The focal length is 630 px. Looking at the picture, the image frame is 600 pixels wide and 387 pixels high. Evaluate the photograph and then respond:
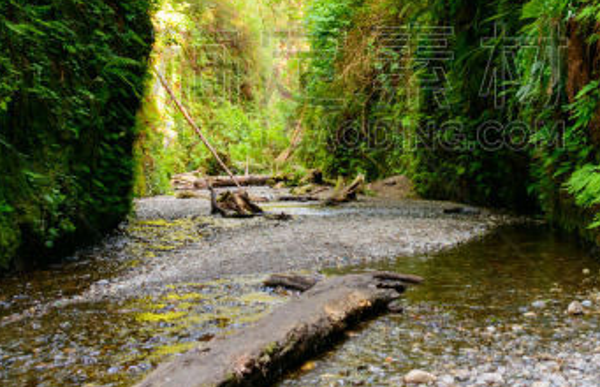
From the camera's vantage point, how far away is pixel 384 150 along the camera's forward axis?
17.3 metres

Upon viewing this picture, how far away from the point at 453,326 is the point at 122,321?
228cm

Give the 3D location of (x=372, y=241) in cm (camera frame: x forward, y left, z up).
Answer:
(807, -94, -58)

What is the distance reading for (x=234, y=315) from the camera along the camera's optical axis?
477 centimetres

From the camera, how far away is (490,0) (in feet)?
35.1

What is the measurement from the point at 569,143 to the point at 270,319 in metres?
4.48

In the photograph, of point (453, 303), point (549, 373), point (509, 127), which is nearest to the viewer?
point (549, 373)

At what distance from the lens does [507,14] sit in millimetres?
9277

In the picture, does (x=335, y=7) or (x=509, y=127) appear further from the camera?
(x=335, y=7)

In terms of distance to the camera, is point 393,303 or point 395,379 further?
point 393,303

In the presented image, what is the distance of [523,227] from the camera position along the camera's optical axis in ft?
30.4

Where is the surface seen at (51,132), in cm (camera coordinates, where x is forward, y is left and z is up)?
(673, 254, 67)

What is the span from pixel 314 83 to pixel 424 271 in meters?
13.6

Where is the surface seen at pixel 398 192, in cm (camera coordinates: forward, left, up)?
(1533, -245, 7)

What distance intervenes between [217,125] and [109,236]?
13.5m

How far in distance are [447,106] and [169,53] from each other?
25.1 feet

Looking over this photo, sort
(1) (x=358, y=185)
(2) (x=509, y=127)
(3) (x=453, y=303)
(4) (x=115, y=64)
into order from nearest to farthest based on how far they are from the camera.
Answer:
(3) (x=453, y=303)
(4) (x=115, y=64)
(2) (x=509, y=127)
(1) (x=358, y=185)

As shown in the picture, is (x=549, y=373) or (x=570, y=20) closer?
(x=549, y=373)

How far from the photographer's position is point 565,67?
6.94 m

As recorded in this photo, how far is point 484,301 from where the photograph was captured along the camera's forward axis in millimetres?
5027

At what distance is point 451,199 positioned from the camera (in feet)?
44.6

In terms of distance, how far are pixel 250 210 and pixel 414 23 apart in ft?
19.0

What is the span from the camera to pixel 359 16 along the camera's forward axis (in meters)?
16.2
